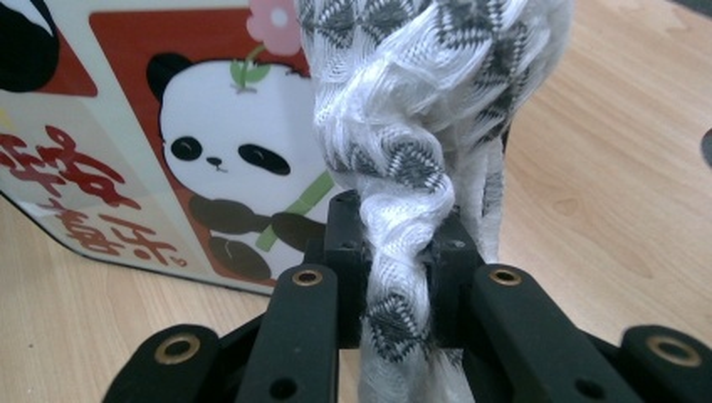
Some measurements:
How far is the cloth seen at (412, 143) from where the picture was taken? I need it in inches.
Somewhere near 2.9 inches.
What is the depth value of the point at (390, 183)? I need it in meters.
Its depth is about 0.081 meters.
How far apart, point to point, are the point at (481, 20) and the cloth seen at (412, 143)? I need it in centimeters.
I get 2.5 centimeters.
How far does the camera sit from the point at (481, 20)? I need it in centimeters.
The point at (481, 20) sits about 6.3 centimeters away.
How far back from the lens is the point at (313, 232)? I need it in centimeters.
It's about 17.7 centimeters away.
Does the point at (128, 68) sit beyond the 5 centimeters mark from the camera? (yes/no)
yes
